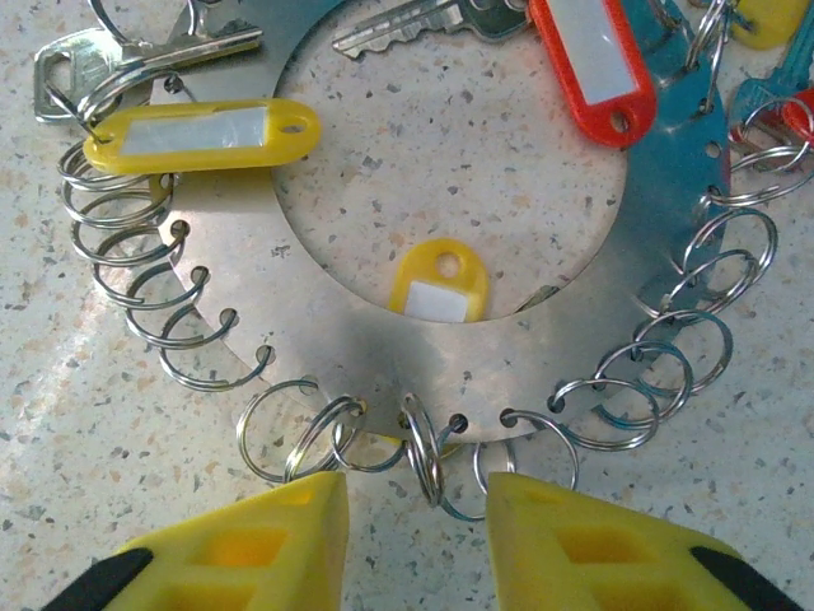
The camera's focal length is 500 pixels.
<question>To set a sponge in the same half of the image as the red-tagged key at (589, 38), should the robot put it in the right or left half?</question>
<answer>right</answer>
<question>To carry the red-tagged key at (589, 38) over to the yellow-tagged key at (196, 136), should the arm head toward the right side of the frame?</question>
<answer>no</answer>
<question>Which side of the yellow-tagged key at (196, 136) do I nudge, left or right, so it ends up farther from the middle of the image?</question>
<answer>right</answer>
